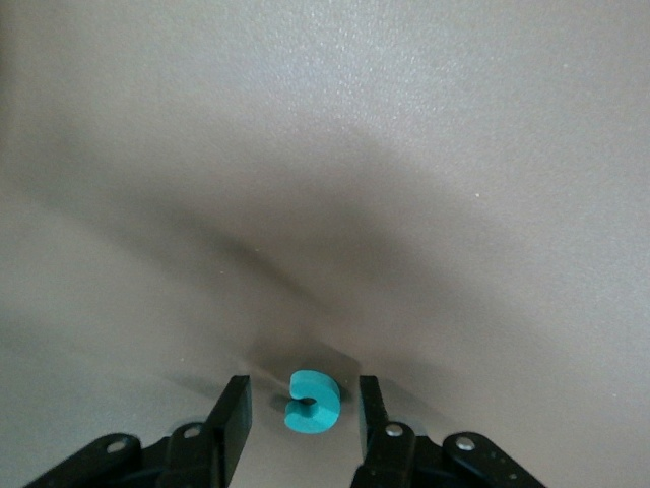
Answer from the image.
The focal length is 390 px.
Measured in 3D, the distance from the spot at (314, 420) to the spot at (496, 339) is 8 cm.
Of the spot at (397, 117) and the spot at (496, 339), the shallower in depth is the spot at (397, 117).
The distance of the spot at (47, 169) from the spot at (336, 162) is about 10 cm.
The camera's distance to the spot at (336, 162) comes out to 14 cm.
